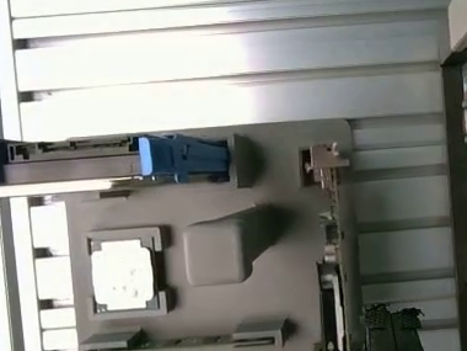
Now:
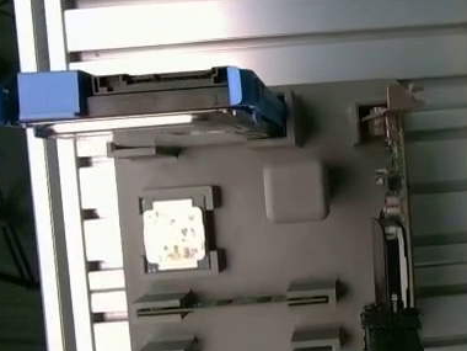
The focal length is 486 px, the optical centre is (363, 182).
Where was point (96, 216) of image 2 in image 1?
[49, 254]
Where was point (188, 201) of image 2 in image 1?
[136, 242]
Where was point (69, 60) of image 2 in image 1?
[20, 100]
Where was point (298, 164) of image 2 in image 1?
[216, 228]
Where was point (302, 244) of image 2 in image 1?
[252, 283]
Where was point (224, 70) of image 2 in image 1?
[137, 140]
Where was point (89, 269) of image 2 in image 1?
[41, 307]
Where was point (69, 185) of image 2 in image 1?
[21, 224]
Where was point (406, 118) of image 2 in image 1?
[355, 158]
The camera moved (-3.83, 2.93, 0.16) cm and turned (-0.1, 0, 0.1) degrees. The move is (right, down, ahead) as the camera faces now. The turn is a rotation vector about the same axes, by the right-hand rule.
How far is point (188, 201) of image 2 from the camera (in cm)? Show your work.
Match in image 1: (136, 242)
Lens distortion: small
Without the rotation = (136, 242) rotated by (0.1, 0, -0.1) degrees = (136, 242)
Parallax in x = 136 - 188 = -52 px
Pixels from centre = 136 - 363 = -227 px
Depth = (focal length * move right - pixels from centre * move ahead) / parallax = (486 * (-3.83) - (-227) * 0.16) / (-52) = (-1861.38 - (-36.32)) / (-52) = -1825.06 / (-52) = 35.1 cm
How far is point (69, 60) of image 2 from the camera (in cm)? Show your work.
Match in image 1: (20, 100)
Lens distortion: too large to triangulate
Depth by eye: about 36.8 cm
